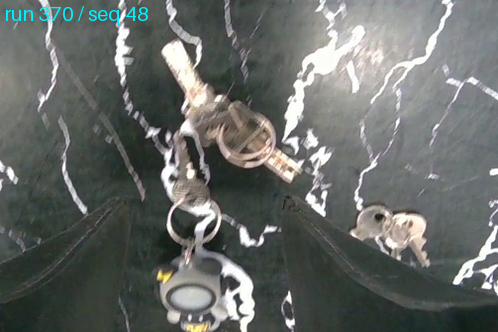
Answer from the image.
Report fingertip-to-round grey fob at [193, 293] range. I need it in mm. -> 53
